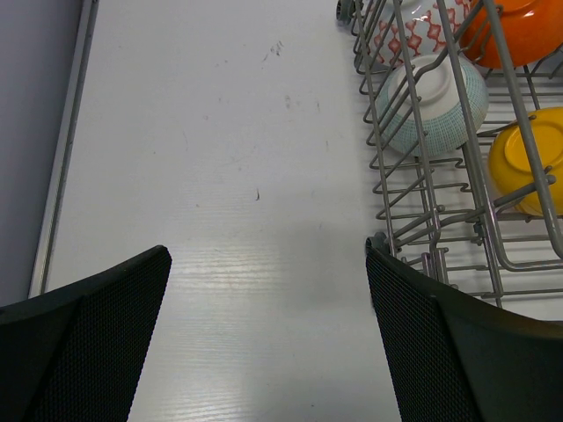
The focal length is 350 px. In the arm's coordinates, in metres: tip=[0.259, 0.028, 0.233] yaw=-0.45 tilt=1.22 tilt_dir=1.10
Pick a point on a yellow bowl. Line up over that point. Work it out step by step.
Yellow bowl: at (508, 164)
Going straight down, the gripper lands at: (262, 301)
Error right in the image ~ 0.237 m
Error up in the image ~ 0.126 m
Image right, in the arm's axes = (cos(yaw), sin(yaw)) = (cos(-0.45), sin(-0.45)) = (0.900, -0.435)
Image up, in the arm's axes = (-sin(yaw), cos(yaw)) = (0.435, 0.900)
Move = error right * image right + error up * image up = 0.237 * (0.900, -0.435) + 0.126 * (0.435, 0.900) = (0.268, 0.010) m
Goal = tip + move = (0.259, 0.028) + (0.268, 0.010) = (0.527, 0.038) m
Length of the move = sqrt(0.268**2 + 0.010**2) = 0.268 m
Lined up already (within 0.02 m)? 0.268 >= 0.02, so no
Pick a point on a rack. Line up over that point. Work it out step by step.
Rack: at (462, 202)
Going straight down, the gripper lands at: (262, 301)
Error right in the image ~ 0.230 m
Error up in the image ~ 0.113 m
Image right, in the arm's axes = (cos(yaw), sin(yaw)) = (cos(-0.45), sin(-0.45)) = (0.900, -0.435)
Image up, in the arm's axes = (-sin(yaw), cos(yaw)) = (0.435, 0.900)
Move = error right * image right + error up * image up = 0.230 * (0.900, -0.435) + 0.113 * (0.435, 0.900) = (0.256, 0.002) m
Goal = tip + move = (0.259, 0.028) + (0.256, 0.002) = (0.515, 0.030) m
Length of the move = sqrt(0.256**2 + 0.002**2) = 0.256 m
Lined up already (within 0.02 m)? 0.256 >= 0.02, so no
